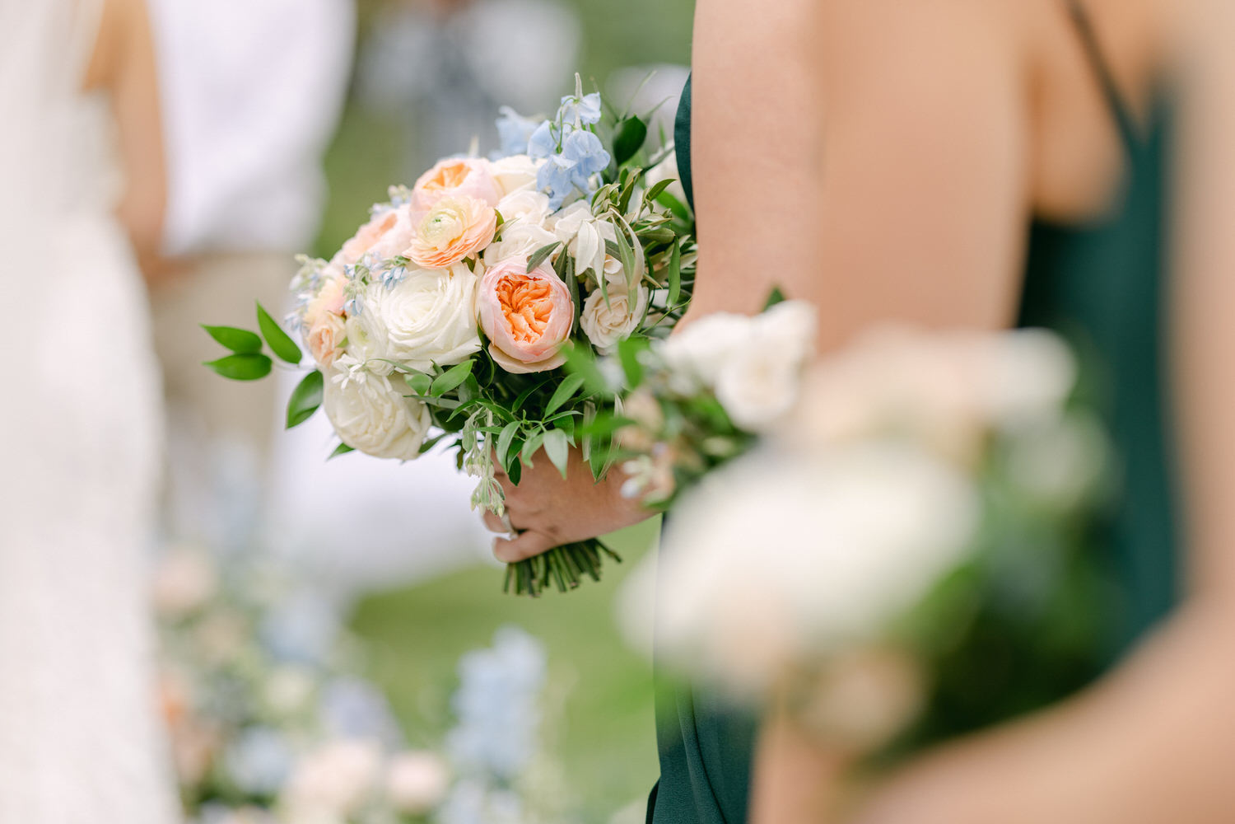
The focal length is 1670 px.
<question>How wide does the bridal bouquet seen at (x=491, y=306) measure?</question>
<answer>approx. 27.2 centimetres</answer>
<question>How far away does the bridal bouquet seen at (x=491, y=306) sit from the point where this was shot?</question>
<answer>approx. 100.6 centimetres</answer>
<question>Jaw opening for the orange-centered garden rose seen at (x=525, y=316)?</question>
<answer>approx. 6.9 centimetres</answer>
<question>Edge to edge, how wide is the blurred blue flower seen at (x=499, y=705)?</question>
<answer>approx. 8.5 centimetres</answer>
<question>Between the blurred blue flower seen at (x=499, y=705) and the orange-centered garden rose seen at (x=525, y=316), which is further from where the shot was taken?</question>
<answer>the blurred blue flower</answer>
